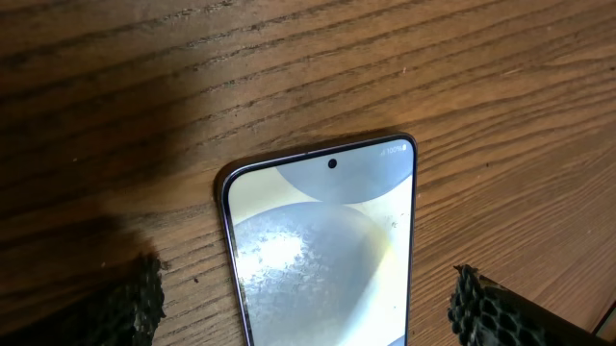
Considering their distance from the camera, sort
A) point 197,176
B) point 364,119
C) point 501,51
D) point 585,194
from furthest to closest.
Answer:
1. point 585,194
2. point 501,51
3. point 364,119
4. point 197,176

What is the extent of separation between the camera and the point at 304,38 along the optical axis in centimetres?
9.7

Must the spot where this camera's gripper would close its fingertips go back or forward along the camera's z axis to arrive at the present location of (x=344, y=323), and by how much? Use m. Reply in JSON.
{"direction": "forward", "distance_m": 0.036}

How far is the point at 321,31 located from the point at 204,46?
3.7 centimetres

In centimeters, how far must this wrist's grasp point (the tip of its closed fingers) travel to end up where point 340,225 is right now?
2.7

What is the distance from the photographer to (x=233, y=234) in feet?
0.323

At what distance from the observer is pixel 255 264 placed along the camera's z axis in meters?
0.105

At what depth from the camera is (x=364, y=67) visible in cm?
11.0

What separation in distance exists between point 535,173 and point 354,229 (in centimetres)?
13.5

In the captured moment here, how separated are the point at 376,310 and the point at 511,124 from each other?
0.115m

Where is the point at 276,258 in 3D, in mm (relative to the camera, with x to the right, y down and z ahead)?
(-11, 29, 107)

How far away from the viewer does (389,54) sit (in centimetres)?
11.3

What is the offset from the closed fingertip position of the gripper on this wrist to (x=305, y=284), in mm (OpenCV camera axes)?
(0, 8, 21)

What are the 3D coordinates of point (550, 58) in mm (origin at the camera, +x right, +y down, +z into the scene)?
(123, -59, 158)

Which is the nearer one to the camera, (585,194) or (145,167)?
(145,167)

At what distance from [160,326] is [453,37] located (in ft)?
0.497

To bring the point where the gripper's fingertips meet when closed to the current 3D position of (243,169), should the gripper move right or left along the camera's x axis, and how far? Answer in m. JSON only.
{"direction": "left", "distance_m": 0.019}

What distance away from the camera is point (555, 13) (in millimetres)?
150

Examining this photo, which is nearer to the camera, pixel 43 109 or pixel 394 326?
pixel 43 109

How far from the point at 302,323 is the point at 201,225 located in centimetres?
5.7

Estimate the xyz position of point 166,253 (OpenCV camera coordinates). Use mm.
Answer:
(-44, 25, 96)

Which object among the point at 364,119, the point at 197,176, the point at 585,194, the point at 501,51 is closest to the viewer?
the point at 197,176

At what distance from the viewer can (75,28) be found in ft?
0.236

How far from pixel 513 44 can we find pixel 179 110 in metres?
0.148

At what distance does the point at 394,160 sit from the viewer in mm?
117

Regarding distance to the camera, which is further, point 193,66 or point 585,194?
point 585,194

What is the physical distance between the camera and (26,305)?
83 mm
